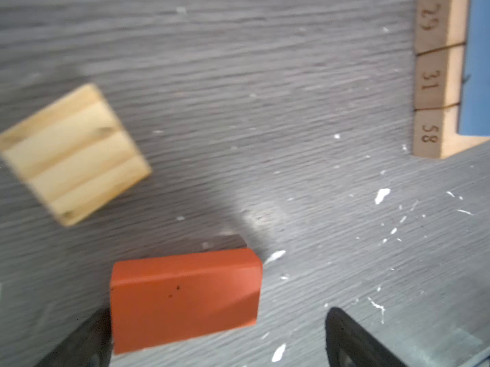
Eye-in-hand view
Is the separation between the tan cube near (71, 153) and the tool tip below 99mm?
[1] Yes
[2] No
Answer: 1
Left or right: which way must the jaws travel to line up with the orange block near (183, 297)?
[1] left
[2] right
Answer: 1
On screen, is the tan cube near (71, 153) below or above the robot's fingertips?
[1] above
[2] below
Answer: 1
